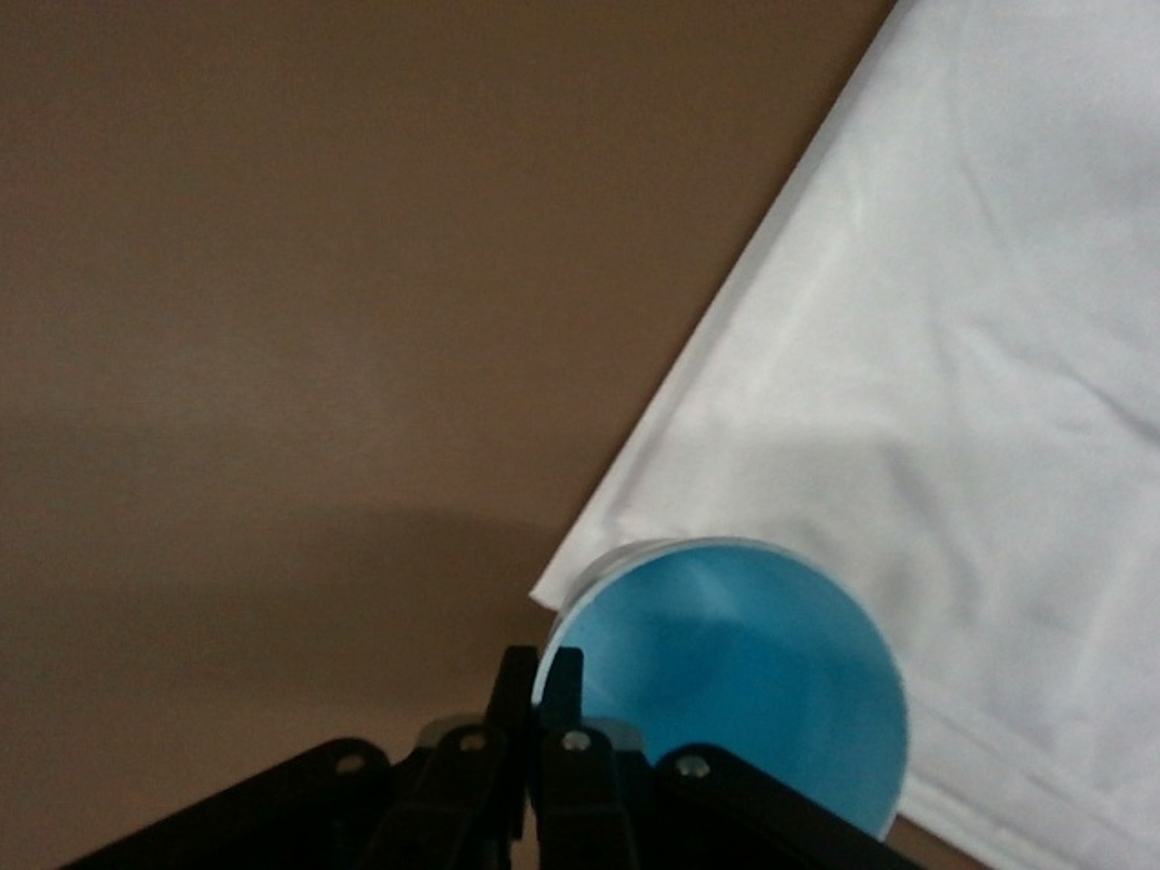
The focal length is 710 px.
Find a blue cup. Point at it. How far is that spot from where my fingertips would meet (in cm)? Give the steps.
Where the fingertips would meet: at (541, 708), depth ≈ 16.4 cm
Blue cup: at (718, 642), depth ≈ 21.0 cm
Forward = object depth - fingertip depth = 21.0 - 16.4 = 4.6 cm
Right of the fingertips ≈ 5.0 cm
Down from the fingertips ≈ -0.3 cm
Straight-line distance = √(forward² + right² + down²) = √(4.6² + 5.0² + (-0.3)²) = 6.8 cm
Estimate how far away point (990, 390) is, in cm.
28.6
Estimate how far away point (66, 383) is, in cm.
25.8
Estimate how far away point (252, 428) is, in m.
0.264
